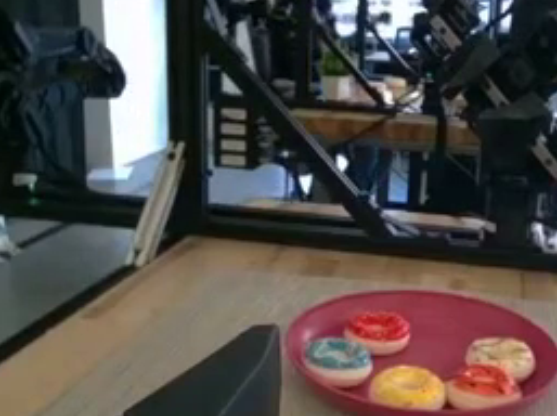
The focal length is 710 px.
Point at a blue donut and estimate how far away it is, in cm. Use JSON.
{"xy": [334, 354], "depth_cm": 50.9}
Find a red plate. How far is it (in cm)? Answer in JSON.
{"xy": [449, 319], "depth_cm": 59.0}
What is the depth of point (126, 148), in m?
3.519
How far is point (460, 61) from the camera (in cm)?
58.6
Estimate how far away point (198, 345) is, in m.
0.547
